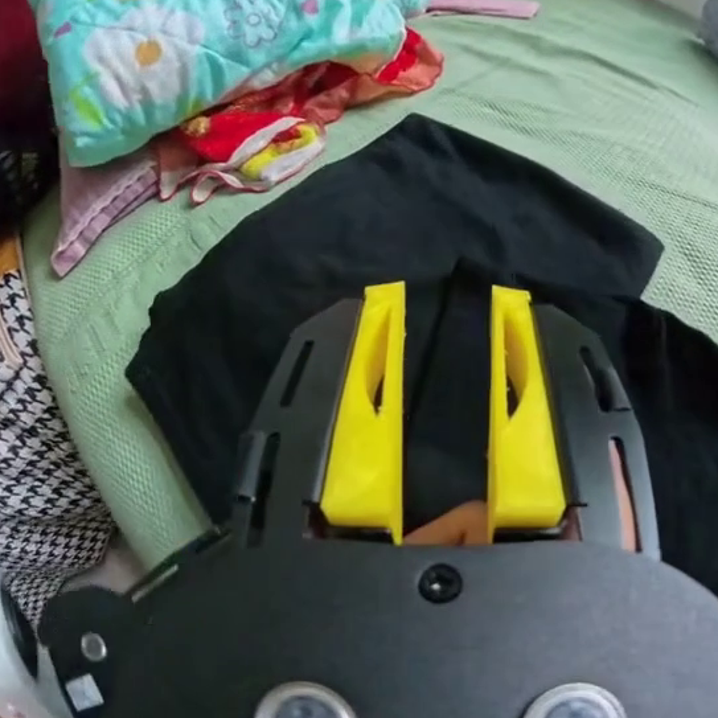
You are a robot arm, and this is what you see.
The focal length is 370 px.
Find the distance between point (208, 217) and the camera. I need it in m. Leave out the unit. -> 0.374
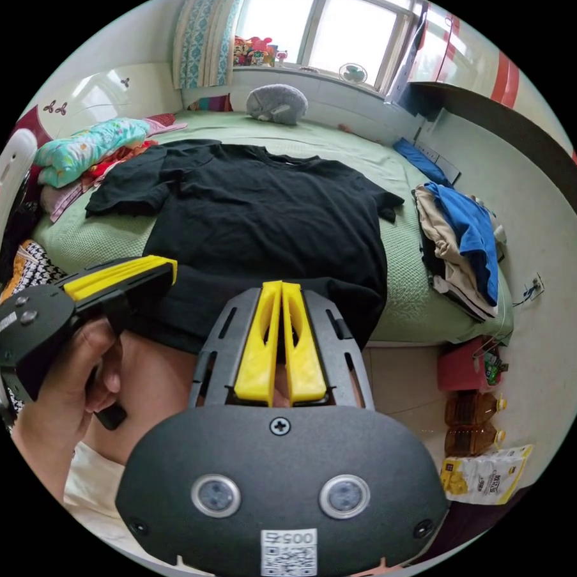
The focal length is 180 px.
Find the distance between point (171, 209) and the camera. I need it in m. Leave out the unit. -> 0.305
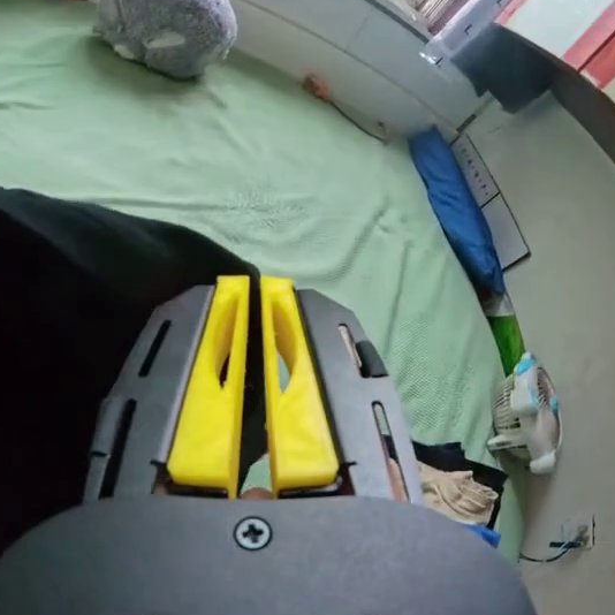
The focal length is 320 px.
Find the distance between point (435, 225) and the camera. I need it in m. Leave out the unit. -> 1.068
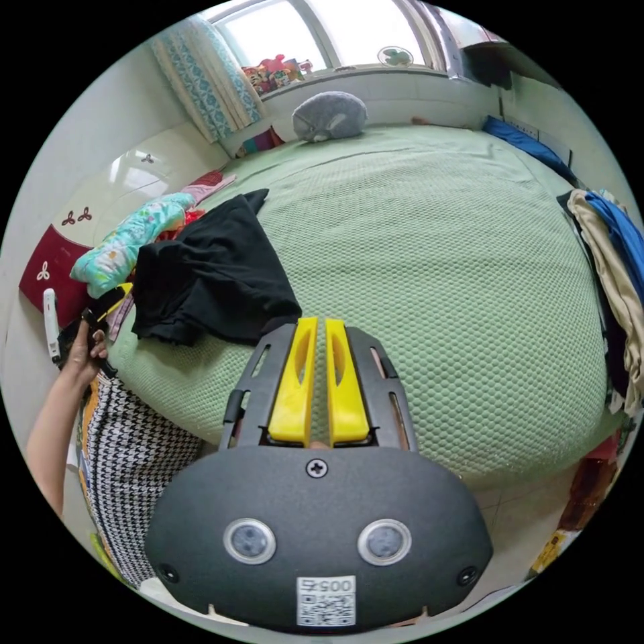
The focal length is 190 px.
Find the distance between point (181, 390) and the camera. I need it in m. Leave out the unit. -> 0.237
